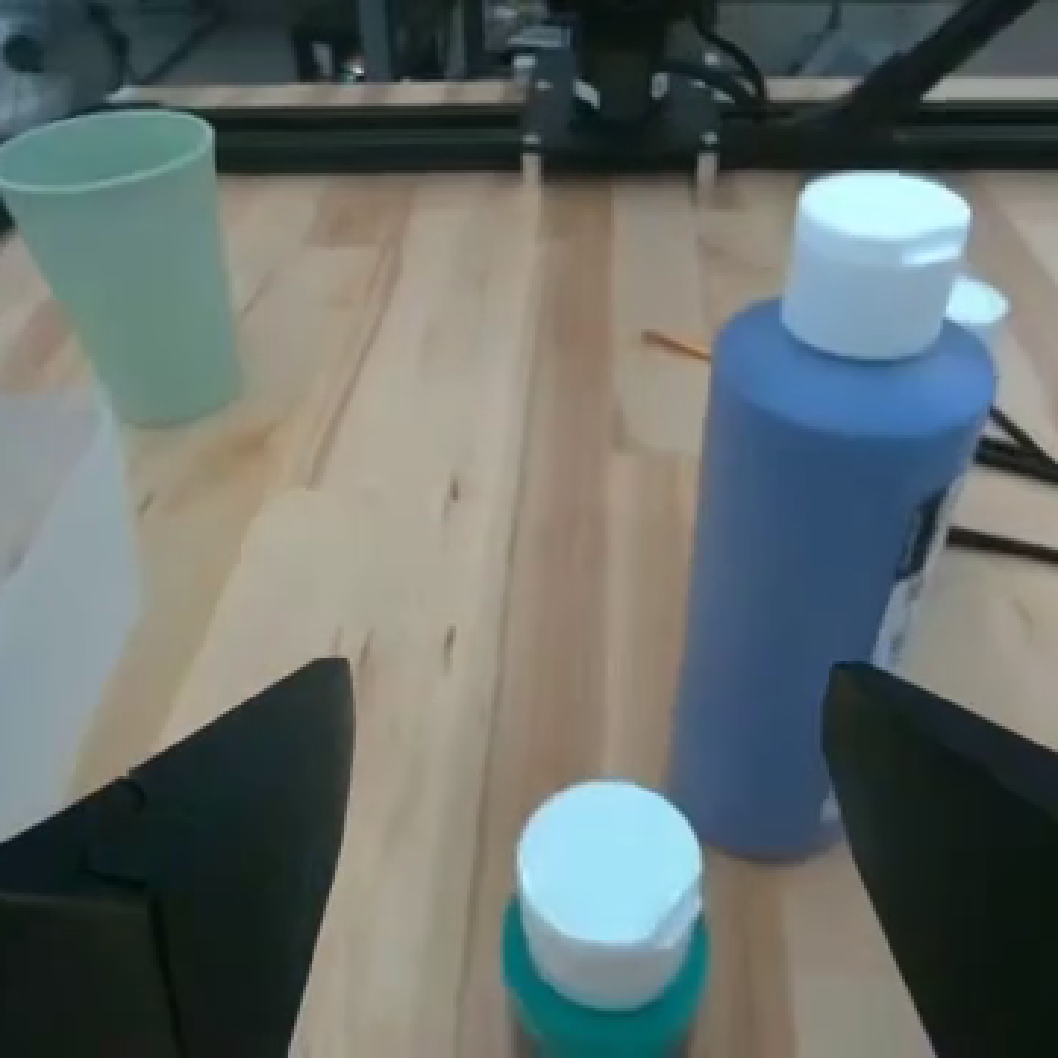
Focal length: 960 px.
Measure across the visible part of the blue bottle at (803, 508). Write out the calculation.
Real size: about 4.4 cm
Edges: (704, 473), (931, 553)
Apparent size = sqrt((931 - 704)^2 + (553 - 473)^2) = 241 px
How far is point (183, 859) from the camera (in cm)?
6.2
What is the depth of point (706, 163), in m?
0.562
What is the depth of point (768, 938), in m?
0.228
